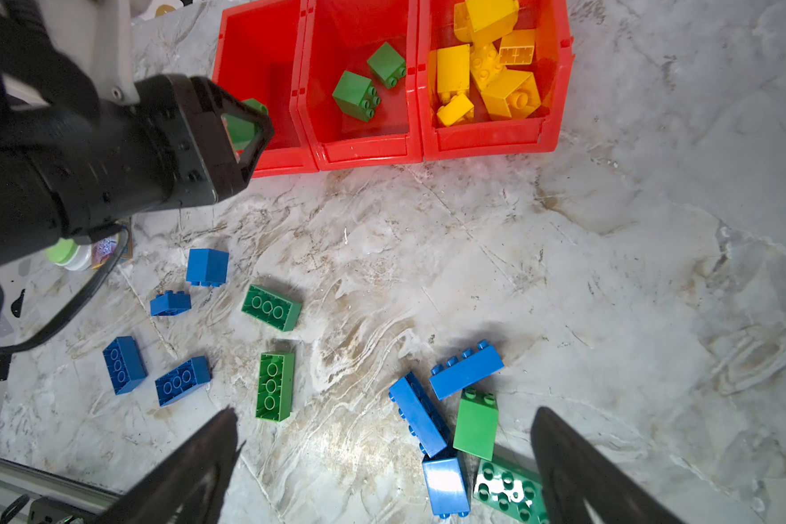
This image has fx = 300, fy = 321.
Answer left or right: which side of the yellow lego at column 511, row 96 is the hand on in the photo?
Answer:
left
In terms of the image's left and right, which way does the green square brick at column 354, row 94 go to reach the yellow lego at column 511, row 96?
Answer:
right
